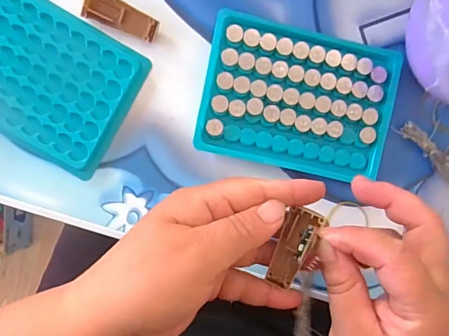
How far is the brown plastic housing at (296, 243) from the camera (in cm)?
24.9
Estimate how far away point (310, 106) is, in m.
0.285
